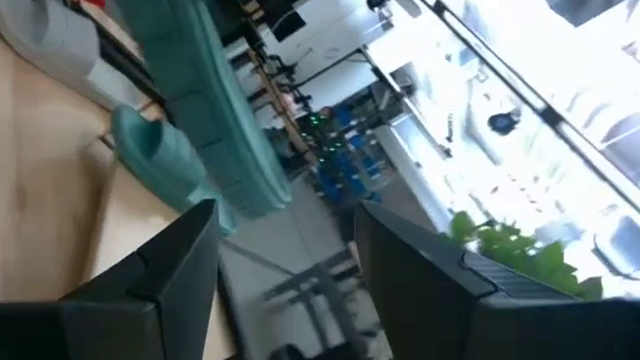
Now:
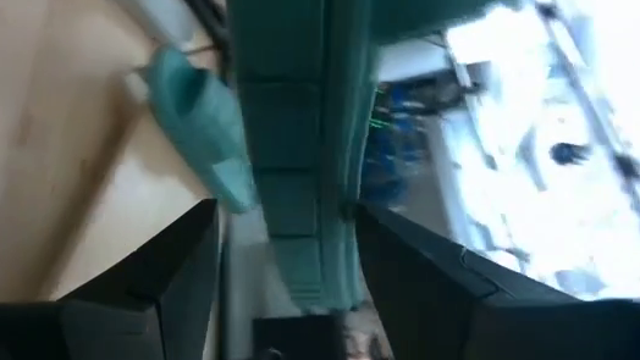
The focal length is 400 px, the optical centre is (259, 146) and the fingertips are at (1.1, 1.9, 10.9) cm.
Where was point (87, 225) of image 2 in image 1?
[93, 265]
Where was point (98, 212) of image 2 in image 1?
[101, 250]
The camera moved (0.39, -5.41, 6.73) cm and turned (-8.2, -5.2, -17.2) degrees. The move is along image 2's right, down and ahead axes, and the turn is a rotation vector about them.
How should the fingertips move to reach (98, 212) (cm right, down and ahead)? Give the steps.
In image 1: (101, 250)
Lens distortion: small
Corrected for the turn = (101, 250) rotated by (8.2, 5.2, 17.2) degrees = (130, 146)
Disparity in y = 146 - 212 = -66 px
Pixels from centre = 146 - 146 = 0 px
Depth = (focal length * move down - pixels from centre * move ahead) / disparity = (400 * (-5.41) - 0 * 6.73) / (-66) = (-2164 - 0) / (-66) = -2164 / (-66) = 32.8 cm
Right of the camera = (x - centre x) * depth / focal length = (98 - 259) * 32.8 / 400 = -13.2 cm
Down from the camera = (y - centre y) * depth / focal length = (212 - 146) * 32.8 / 400 = 5.4 cm
From the fingertips = (right, down, depth) - fingertips = (-13.2, 5.4, 32.8) - (1.1, 1.9, 10.9) = (-14.3, 3.5, 21.9) cm
Between the fingers? no
